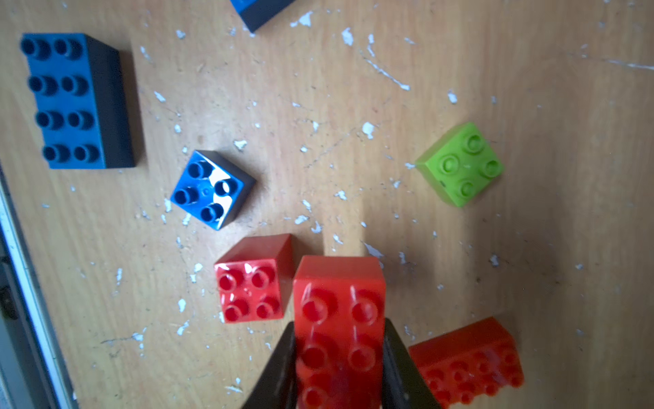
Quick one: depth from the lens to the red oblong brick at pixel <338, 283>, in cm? Somewhere near 7.6 centimetres.
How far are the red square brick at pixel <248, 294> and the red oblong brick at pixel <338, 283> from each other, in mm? Around 61 millimetres, point to point.
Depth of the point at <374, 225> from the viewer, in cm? The camera is 14.7 centimetres from the point at <374, 225>.
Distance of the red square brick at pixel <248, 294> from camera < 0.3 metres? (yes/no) yes
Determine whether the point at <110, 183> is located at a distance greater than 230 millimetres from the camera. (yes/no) no
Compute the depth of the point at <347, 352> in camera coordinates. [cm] About 7.6 centimetres.
